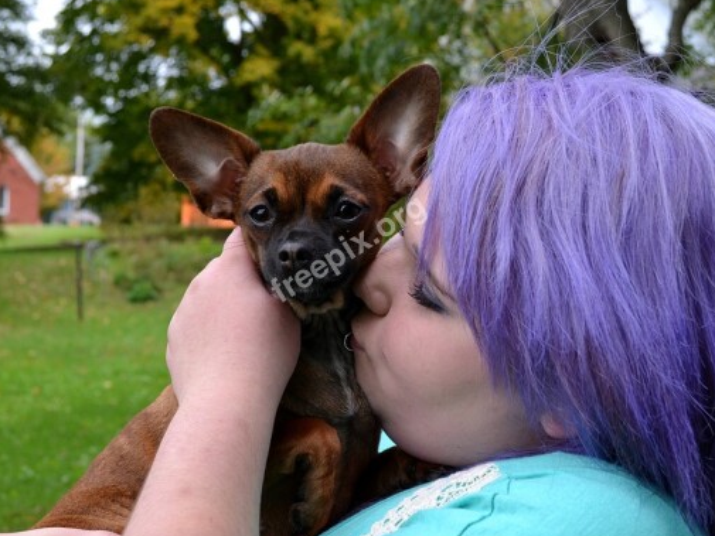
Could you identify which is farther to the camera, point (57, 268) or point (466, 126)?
point (57, 268)

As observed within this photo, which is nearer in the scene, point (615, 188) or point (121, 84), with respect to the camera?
point (615, 188)

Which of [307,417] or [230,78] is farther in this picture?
[230,78]

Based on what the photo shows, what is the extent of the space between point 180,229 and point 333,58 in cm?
597

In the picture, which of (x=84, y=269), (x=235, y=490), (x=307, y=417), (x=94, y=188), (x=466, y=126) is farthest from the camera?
(x=94, y=188)

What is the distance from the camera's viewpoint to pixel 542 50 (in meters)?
2.32

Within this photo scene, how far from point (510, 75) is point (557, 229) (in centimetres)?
58

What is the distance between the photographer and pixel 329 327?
108 inches

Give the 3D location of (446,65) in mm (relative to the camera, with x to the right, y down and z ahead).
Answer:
(692, -1568, 8924)

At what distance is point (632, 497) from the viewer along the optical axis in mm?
1588

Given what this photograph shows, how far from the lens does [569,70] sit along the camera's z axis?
214cm

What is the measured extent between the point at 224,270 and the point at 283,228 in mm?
613

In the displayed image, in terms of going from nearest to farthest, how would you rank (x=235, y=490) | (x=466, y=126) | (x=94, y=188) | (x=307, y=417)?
1. (x=235, y=490)
2. (x=466, y=126)
3. (x=307, y=417)
4. (x=94, y=188)

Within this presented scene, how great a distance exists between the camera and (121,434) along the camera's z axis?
280 cm

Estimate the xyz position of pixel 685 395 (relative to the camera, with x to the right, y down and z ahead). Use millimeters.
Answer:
(474, 184, 1642)

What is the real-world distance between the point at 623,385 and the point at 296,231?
4.23 ft

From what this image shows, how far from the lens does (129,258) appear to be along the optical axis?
1014 inches

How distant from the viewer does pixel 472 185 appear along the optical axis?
71.7 inches

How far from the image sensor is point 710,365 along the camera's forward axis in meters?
1.69

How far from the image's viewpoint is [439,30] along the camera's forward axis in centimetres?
890

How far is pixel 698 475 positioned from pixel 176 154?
1.76 meters

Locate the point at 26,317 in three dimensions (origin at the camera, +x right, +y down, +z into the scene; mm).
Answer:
(-6134, 920, 21371)

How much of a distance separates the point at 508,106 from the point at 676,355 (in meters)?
0.53
